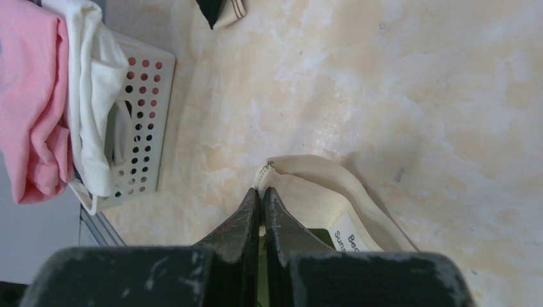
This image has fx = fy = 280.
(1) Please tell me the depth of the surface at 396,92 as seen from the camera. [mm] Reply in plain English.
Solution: The range from the camera to the surface at 396,92 is 177 mm.
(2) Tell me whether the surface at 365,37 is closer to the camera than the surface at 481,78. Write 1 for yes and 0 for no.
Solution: 0
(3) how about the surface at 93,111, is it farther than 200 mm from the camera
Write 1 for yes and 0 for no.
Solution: 1
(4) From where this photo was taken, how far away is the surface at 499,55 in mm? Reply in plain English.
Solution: The estimated depth of the surface at 499,55 from the camera is 144 mm.
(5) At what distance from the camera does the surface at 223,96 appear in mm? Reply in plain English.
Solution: Along the camera's viewing axis, the surface at 223,96 is 281 mm out.
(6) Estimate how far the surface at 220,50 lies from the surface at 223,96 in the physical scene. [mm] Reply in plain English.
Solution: The real-world distance between the surface at 223,96 and the surface at 220,50 is approximately 46 mm.
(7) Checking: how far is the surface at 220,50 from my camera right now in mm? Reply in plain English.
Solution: The range from the camera to the surface at 220,50 is 278 mm.
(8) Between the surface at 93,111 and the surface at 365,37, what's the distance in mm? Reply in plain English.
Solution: Between the surface at 93,111 and the surface at 365,37, the distance is 243 mm.
